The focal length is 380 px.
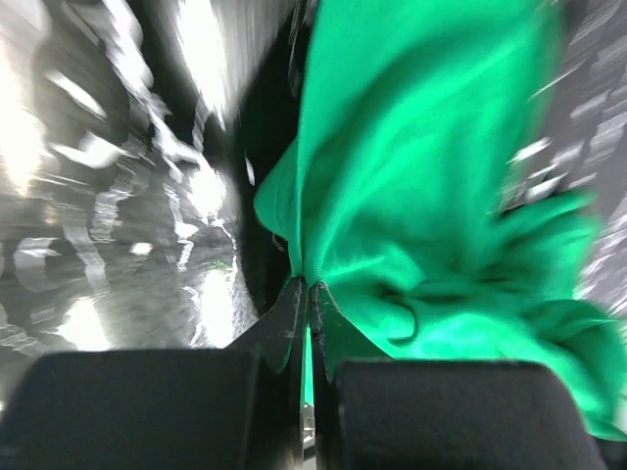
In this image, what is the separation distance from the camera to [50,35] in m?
0.114

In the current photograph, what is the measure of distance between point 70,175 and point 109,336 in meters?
0.090

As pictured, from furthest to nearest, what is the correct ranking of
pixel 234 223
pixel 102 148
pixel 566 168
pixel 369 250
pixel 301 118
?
pixel 566 168 > pixel 369 250 > pixel 234 223 > pixel 301 118 > pixel 102 148

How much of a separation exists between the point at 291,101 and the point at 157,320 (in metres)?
0.129

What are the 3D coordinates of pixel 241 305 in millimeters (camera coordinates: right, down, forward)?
(-42, 38, 217)

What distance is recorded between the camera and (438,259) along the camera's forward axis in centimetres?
24.9

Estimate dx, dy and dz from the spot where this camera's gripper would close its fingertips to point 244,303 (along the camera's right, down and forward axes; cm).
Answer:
(-3.8, 1.7, 6.7)

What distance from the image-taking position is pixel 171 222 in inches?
6.63

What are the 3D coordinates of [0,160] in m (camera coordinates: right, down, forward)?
(-0.106, -0.027, 0.128)

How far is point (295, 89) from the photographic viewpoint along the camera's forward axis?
0.156m

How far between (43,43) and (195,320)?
142mm

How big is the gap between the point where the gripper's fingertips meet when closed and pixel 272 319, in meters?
0.050

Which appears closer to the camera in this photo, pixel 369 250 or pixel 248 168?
pixel 248 168

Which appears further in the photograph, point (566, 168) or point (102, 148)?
point (566, 168)

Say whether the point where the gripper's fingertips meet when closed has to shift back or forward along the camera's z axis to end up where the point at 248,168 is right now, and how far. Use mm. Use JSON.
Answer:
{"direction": "forward", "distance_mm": 19}

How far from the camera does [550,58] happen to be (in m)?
0.203

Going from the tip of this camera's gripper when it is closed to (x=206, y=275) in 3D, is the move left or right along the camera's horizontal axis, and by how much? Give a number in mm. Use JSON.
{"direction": "left", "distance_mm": 53}

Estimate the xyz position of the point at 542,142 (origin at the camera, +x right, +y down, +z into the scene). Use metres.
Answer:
(0.146, -0.062, 0.243)

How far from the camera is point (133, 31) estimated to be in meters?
0.122

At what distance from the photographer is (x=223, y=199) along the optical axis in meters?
0.172

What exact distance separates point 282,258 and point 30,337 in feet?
0.403

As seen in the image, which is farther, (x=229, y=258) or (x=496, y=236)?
(x=496, y=236)

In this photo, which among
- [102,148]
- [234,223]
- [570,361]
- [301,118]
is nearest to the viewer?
[102,148]

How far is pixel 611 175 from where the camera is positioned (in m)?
0.305

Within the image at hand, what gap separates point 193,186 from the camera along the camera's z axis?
6.40 inches

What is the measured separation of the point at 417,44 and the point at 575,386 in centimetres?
22.8

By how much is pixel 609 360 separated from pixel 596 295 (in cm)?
26.8
